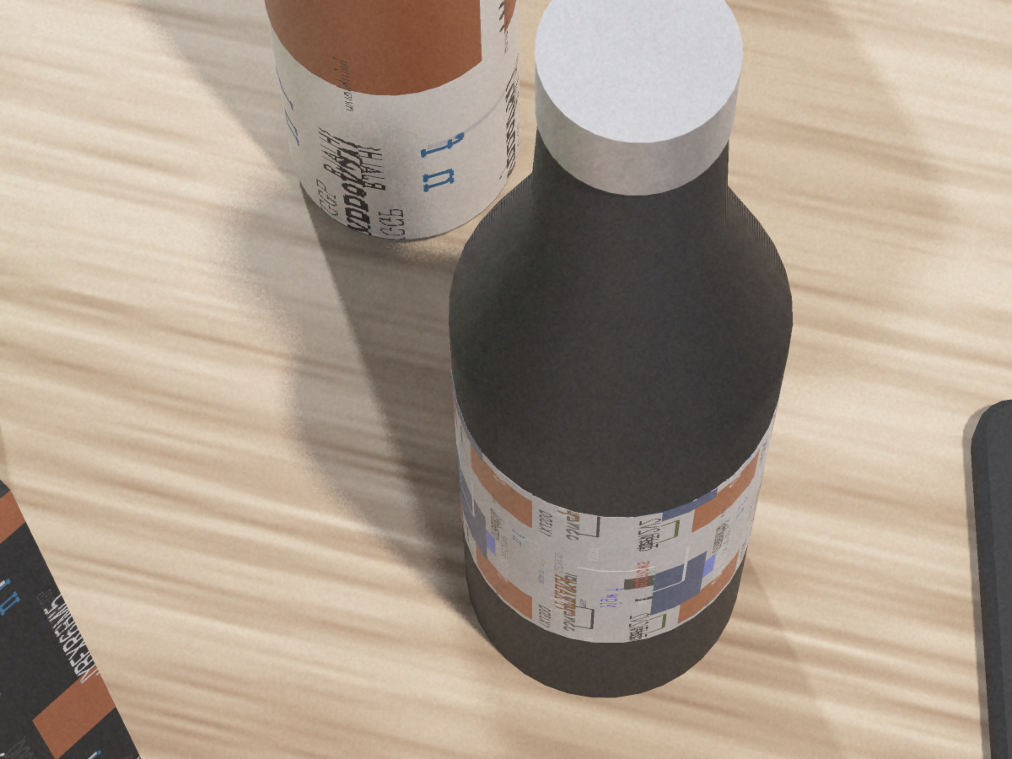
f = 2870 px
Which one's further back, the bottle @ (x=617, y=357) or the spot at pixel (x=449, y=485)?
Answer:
Ranking the bottle @ (x=617, y=357) and the spot at pixel (x=449, y=485) by depth, the farther comes out as the spot at pixel (x=449, y=485).
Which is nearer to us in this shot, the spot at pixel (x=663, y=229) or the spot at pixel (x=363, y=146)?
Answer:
Checking the spot at pixel (x=663, y=229) against the spot at pixel (x=363, y=146), the one with less depth is the spot at pixel (x=663, y=229).
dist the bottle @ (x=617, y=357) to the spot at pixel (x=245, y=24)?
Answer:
distance from the bottle @ (x=617, y=357) to the spot at pixel (x=245, y=24) is roughly 9.5 inches
